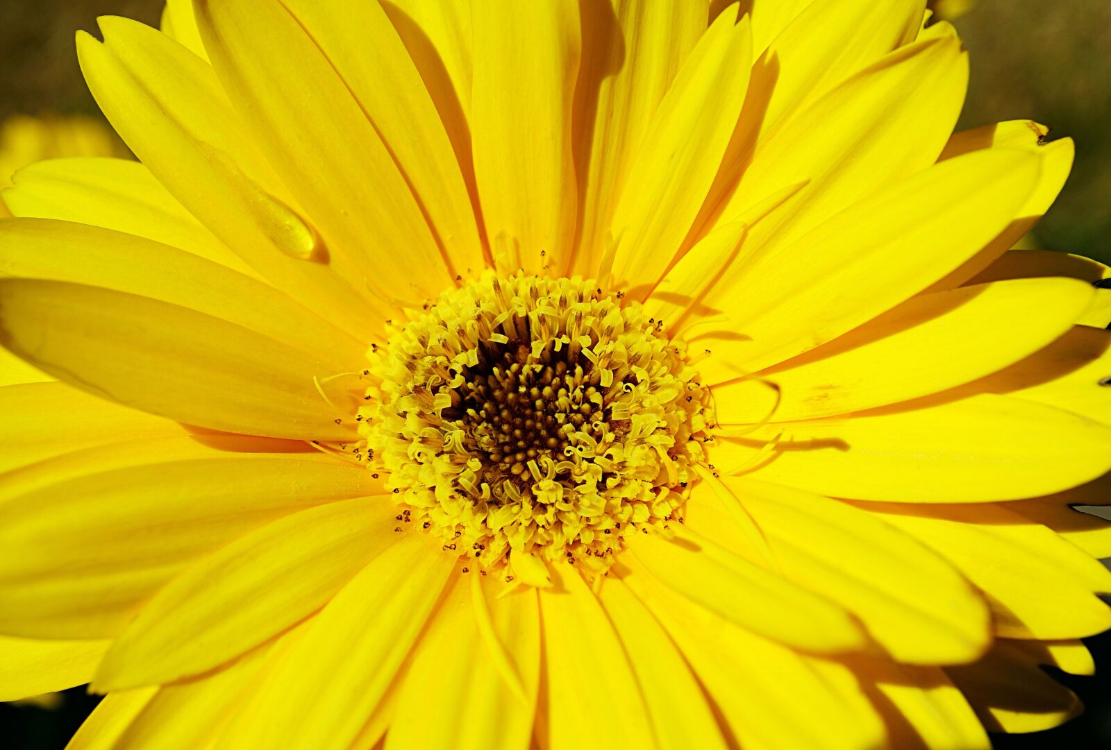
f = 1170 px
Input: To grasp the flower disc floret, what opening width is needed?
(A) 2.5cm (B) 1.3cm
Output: (A)
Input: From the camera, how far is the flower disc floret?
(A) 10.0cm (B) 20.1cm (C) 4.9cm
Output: (A)
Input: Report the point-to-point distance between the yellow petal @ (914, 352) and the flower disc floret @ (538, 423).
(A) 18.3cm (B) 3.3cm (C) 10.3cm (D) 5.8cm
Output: (B)
